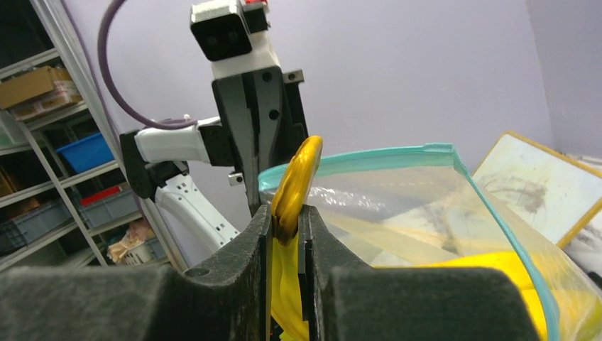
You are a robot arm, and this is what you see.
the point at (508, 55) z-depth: 75.1 cm
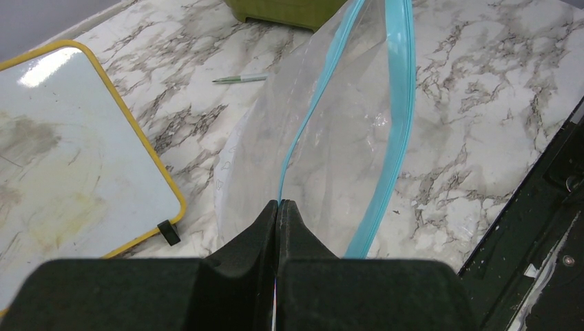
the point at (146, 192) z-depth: 32.8 cm
